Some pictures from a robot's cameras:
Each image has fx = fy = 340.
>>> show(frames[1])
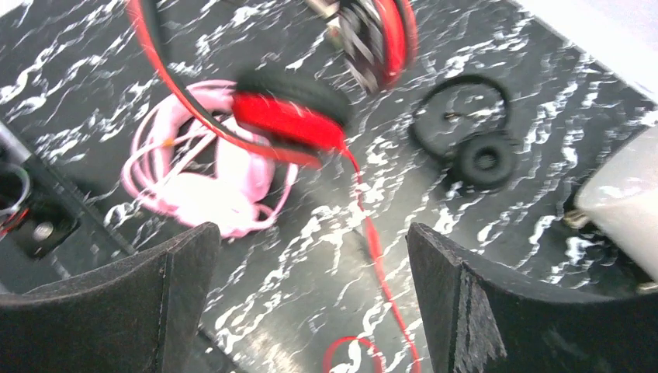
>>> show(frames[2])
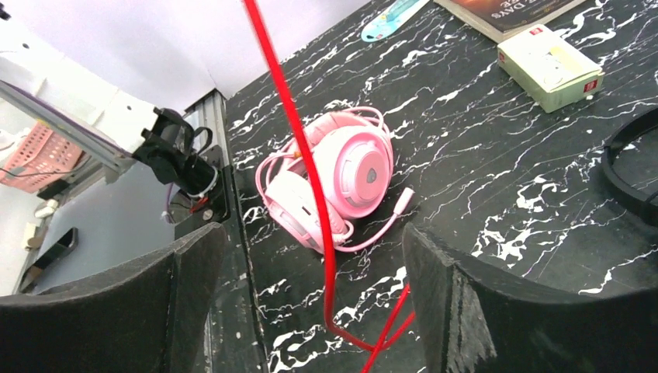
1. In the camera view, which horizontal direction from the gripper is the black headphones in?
Right.
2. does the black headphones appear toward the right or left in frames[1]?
Right.
